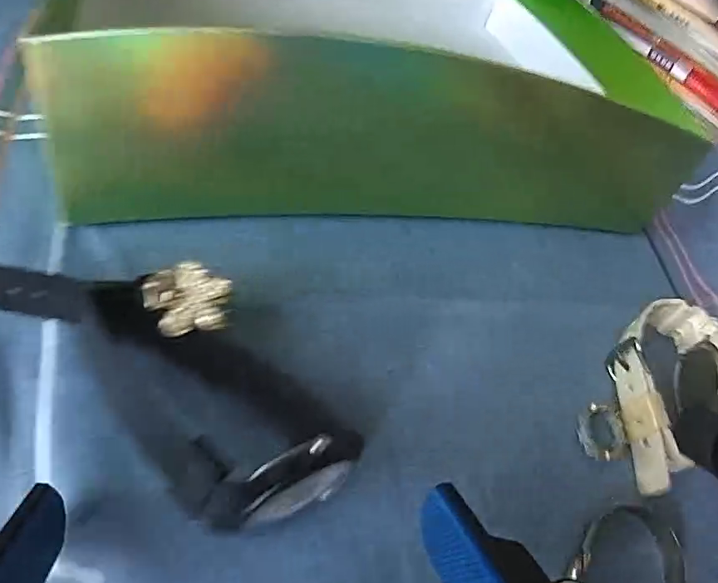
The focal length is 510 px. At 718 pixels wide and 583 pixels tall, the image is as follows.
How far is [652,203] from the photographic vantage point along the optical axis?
0.226 meters

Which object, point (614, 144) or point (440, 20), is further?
point (440, 20)

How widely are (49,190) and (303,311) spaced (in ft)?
0.328

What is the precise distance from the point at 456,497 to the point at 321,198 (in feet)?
0.347

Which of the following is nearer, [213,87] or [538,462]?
[213,87]

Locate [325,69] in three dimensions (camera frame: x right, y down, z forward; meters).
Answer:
(-0.006, -0.059, 0.126)

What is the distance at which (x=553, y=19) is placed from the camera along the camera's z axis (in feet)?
0.923

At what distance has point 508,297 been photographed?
0.190 m

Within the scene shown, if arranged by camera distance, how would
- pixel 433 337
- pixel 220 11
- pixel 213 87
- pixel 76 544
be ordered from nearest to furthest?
pixel 76 544 → pixel 213 87 → pixel 433 337 → pixel 220 11

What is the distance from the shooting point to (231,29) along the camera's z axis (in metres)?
0.110

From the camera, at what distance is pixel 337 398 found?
14.5 cm

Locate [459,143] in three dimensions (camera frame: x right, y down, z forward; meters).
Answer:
(0.035, -0.049, 0.164)

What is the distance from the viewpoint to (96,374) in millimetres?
126

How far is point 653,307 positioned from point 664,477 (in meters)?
0.068

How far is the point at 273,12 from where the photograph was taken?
26.4 centimetres

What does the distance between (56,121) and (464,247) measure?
0.148 meters

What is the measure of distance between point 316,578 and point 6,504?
8.3cm

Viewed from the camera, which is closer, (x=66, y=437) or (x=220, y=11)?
(x=66, y=437)

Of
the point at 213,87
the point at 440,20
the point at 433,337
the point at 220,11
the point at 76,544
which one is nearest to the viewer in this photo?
the point at 76,544

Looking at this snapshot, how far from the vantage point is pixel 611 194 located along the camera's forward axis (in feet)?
0.696

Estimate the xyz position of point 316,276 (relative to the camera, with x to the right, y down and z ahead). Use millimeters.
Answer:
(-14, -5, 167)

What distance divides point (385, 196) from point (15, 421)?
0.457ft

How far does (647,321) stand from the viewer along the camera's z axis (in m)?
0.194
